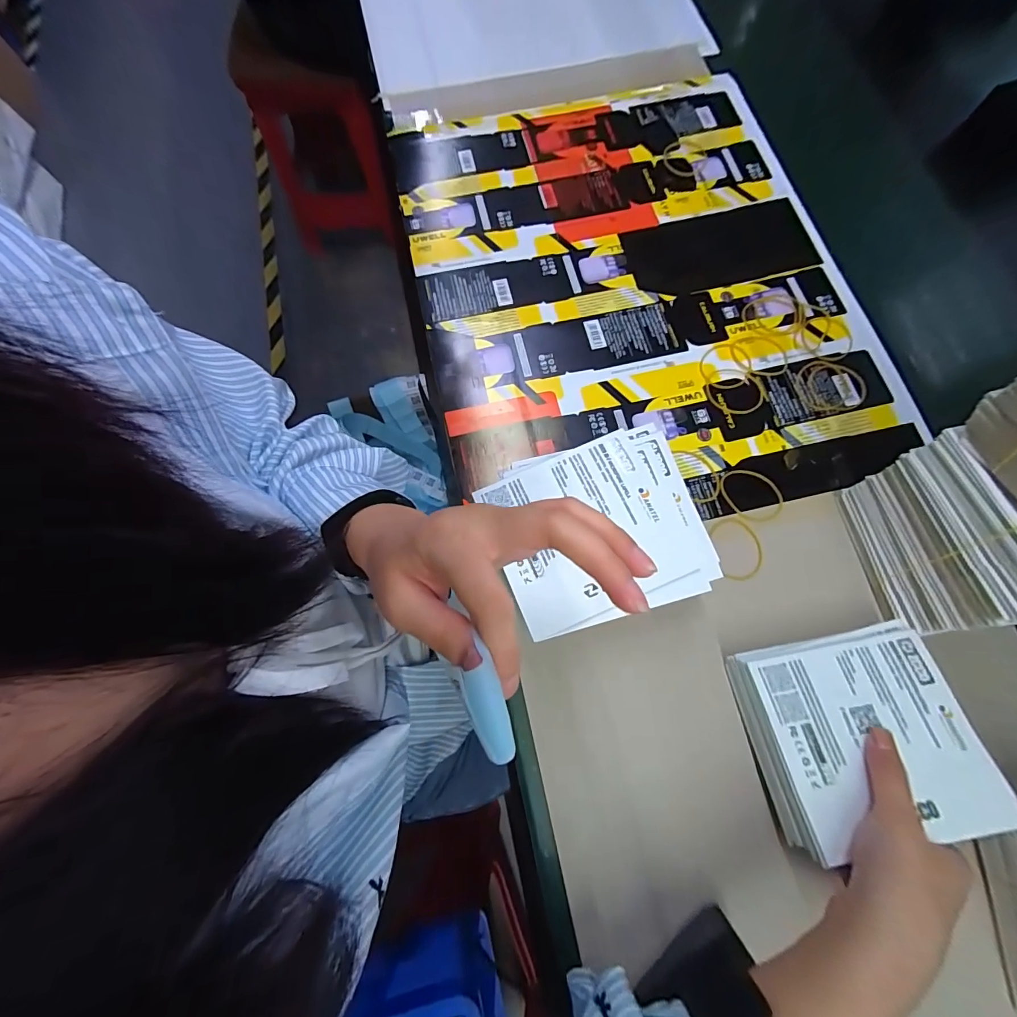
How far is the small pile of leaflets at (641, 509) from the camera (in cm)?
29.8
